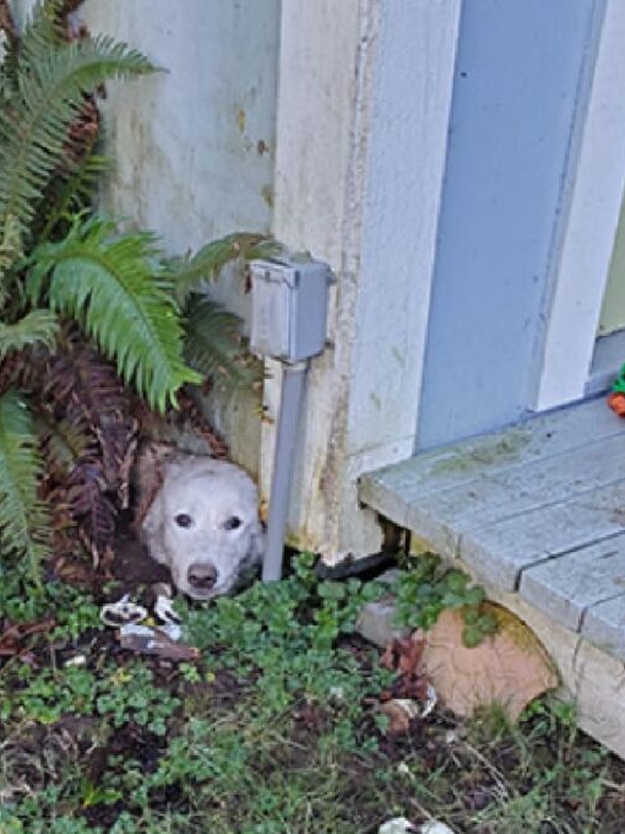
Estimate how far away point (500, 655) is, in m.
2.514
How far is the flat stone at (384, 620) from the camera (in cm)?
268.9
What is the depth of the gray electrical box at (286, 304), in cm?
250.4
